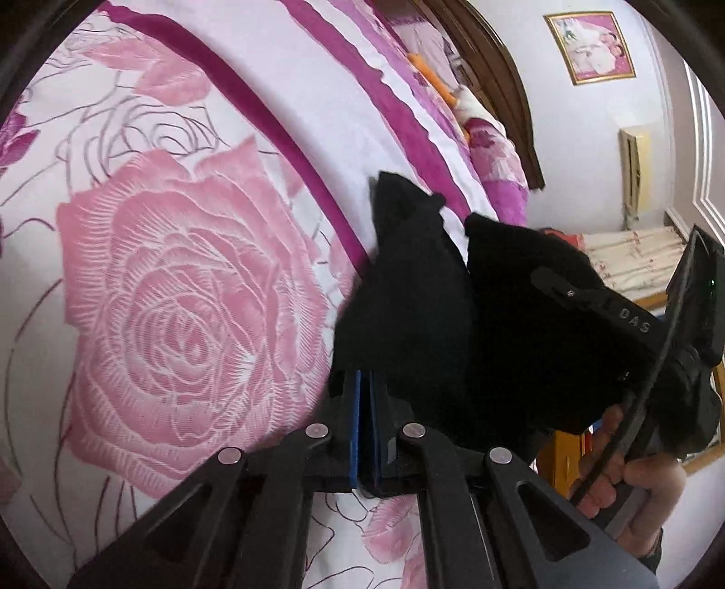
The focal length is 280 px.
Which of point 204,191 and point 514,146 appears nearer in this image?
point 204,191

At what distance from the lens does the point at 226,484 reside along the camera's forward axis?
0.171 ft

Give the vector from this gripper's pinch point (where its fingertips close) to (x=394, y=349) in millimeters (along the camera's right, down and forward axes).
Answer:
(17, -12, 5)

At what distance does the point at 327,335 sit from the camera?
11.7 centimetres

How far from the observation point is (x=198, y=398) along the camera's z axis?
6.4cm

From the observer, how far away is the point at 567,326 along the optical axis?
0.523ft

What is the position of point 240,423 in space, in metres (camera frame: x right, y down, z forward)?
(-0.036, 0.036, 0.073)

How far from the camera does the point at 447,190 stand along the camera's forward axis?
40.5cm

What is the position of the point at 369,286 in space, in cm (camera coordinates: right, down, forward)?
(0.5, -0.9, 14.3)

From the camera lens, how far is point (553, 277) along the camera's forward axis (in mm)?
176

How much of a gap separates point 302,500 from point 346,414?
0.036 m

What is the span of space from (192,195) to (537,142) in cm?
234.2

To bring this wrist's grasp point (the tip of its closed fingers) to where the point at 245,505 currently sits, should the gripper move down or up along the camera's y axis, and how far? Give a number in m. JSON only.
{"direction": "down", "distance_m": 0.019}

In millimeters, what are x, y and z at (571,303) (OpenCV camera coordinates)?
(152, 0, 158)

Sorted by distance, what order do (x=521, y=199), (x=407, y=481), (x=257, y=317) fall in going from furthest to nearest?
(x=521, y=199) → (x=257, y=317) → (x=407, y=481)

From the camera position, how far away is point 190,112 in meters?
0.074

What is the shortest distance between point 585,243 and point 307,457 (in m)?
2.849

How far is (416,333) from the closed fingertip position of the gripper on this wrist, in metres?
0.040

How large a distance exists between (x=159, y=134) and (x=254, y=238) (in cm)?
5.6

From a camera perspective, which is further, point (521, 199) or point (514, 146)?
point (514, 146)

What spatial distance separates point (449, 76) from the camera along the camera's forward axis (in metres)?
1.154

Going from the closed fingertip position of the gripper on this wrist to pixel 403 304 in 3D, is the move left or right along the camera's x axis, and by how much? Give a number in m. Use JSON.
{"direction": "right", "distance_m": 0.024}

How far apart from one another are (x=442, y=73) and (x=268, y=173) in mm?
1737

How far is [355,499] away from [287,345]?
0.248 feet

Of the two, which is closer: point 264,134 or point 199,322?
point 199,322

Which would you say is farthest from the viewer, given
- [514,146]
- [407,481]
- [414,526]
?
[514,146]

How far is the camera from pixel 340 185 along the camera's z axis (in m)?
0.153
